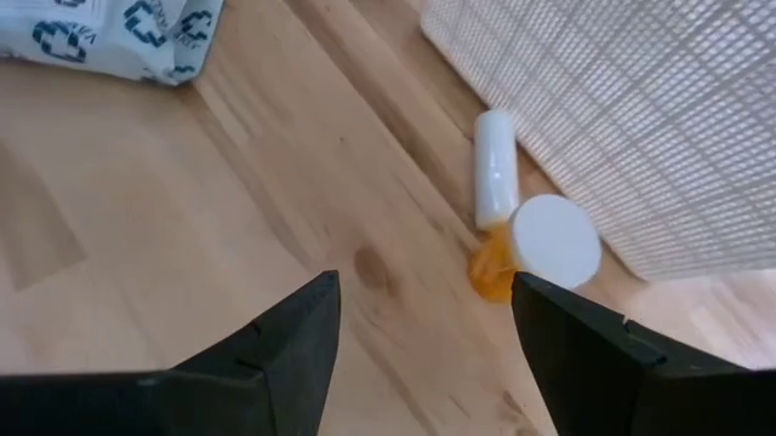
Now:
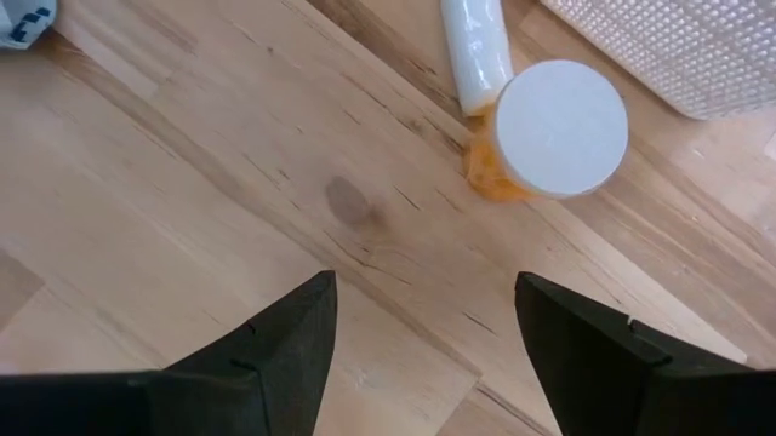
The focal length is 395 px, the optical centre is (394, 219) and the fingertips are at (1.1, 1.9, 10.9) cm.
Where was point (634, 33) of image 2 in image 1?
[604, 203]
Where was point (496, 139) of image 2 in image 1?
[512, 235]
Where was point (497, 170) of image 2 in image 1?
[504, 261]
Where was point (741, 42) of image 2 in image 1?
[672, 223]
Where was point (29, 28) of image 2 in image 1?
[176, 75]
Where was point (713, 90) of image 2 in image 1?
[655, 255]
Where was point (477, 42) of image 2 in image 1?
[497, 174]
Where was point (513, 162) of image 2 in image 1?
[522, 252]
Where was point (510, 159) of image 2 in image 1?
[520, 249]
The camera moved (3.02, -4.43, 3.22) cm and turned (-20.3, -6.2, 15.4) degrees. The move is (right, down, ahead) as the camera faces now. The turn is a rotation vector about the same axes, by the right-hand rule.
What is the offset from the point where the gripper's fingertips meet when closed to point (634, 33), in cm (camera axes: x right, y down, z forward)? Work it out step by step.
In image 1: (604, 203)
Lens distortion: small
Without the rotation = (604, 203) rotated by (20.3, 6.2, -15.4) degrees = (656, -26)
Disparity in y = -26 - 33 = -59 px
Pixels from centre = -26 - 219 = -245 px
Depth = (focal length × move down - pixels from centre × move ahead) / disparity = (395 × (-4.43) - (-245) × 3.22) / (-59) = (-1749.85 - (-788.9)) / (-59) = -960.95 / (-59) = 16.3 cm
Right of the camera ≈ 10.0 cm
Down from the camera ≈ -7.8 cm
Offset = (right, down, depth) - fingertips = (10.0, -7.8, 16.3) - (1.1, 1.9, 10.9) = (8.9, -9.7, 5.4) cm
Between the fingers? no
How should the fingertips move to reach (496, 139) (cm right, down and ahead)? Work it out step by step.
In image 1: (512, 235)
Lens distortion: small
Without the rotation = (512, 235) rotated by (20.3, 6.2, -15.4) degrees = (550, 47)
Disparity in y = 47 - 139 = -92 px
Pixels from centre = 47 - 219 = -172 px
Depth = (focal length × move down - pixels from centre × move ahead) / disparity = (395 × (-4.43) - (-172) × 3.22) / (-92) = (-1749.85 - (-553.84)) / (-92) = -1196.01 / (-92) = 13.0 cm
Right of the camera = (x - centre x) × depth / focal length = (496 - 394) × 13.0 / 395 = 3.4 cm
Down from the camera = (y - centre y) × depth / focal length = (139 - 219) × 13.0 / 395 = -2.6 cm
Offset = (right, down, depth) - fingertips = (3.4, -2.6, 13.0) - (1.1, 1.9, 10.9) = (2.3, -4.5, 2.1) cm
Between the fingers? no
